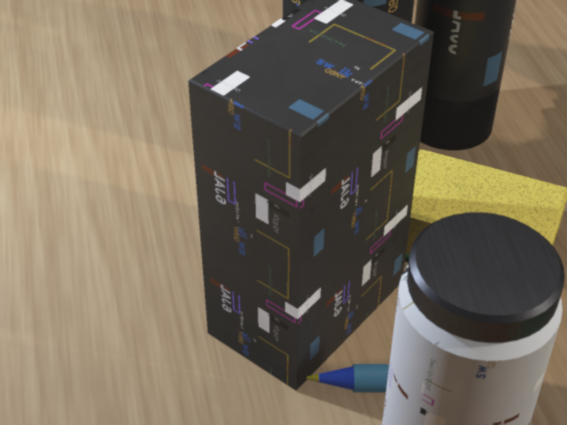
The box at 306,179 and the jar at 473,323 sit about 10.0 cm from each other.
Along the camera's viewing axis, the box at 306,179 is 40.9 cm out.
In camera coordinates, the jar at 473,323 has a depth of 34.8 cm.
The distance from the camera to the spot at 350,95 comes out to 40.9 cm.
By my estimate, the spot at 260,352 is 50.6 cm from the camera.
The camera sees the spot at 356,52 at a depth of 43.2 cm.
